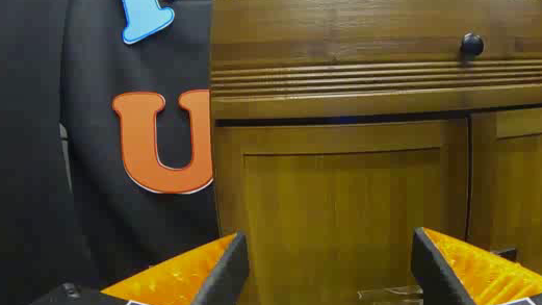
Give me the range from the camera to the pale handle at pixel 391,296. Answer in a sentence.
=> Its depth is about 31.8 centimetres.
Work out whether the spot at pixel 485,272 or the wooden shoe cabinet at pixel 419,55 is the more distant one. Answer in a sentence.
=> The wooden shoe cabinet at pixel 419,55 is the more distant one.
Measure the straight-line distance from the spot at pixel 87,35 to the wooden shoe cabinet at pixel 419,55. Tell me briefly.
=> Looks like 82.7 centimetres.
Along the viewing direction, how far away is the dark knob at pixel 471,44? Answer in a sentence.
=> It's roughly 25.1 centimetres from the lens.
